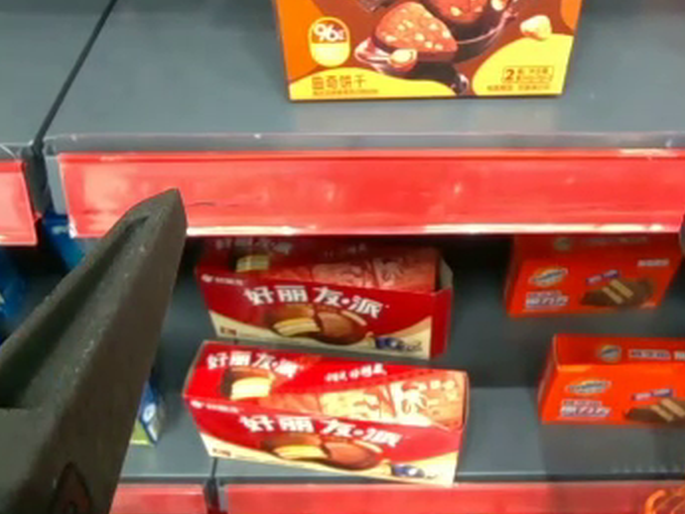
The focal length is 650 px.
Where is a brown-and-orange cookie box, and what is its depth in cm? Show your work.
Location: (296, 409)
Endpoints: (183, 394), (462, 430)
Span in pixels = sqrt((462 - 183)^2 + (430 - 394)^2) = 281 px
Physical span: about 22.1 cm
Distance = focal length * physical span / span in pixels = 650 * 22.1 / 281 = 51.1 cm
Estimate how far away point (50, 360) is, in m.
0.082
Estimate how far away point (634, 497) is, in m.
0.592
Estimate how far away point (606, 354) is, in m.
0.557
